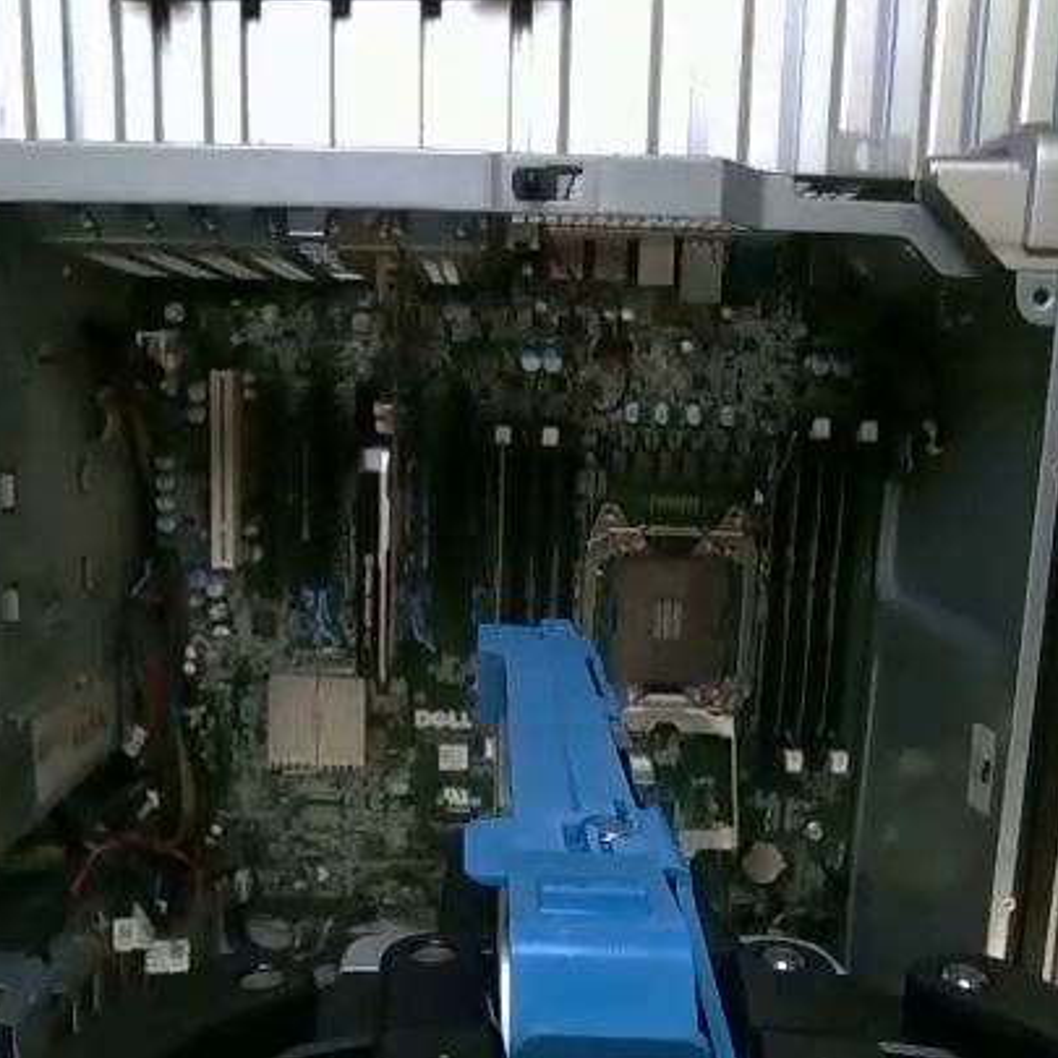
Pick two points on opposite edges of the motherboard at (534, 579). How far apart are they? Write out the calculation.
Real span ≈ 32.3 cm
Endpoints: (153, 563), (866, 594)
Apparent span = √((866 − 153)² + (594 − 563)²) = 714 px
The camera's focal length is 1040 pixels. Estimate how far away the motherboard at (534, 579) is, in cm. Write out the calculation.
Distance = focal length × real span ÷ apparent span = 1040 × 32.3 ÷ 714 = 47.0 cm
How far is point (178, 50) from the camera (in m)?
0.451
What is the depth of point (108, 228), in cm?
32.9
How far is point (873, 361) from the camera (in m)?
0.452
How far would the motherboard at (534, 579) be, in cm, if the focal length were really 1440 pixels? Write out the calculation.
Distance = focal length × real span ÷ apparent span = 1440 × 32.3 ÷ 714 = 65.1 cm
